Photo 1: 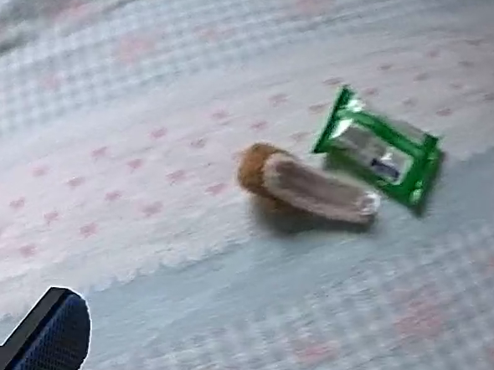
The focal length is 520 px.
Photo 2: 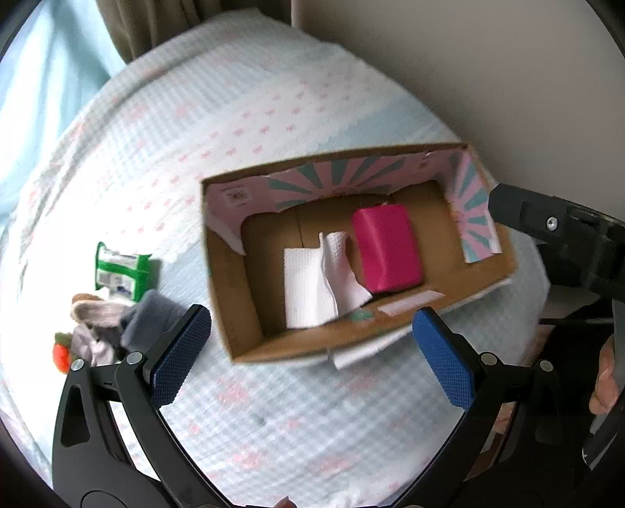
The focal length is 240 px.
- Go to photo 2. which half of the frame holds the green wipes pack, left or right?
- left
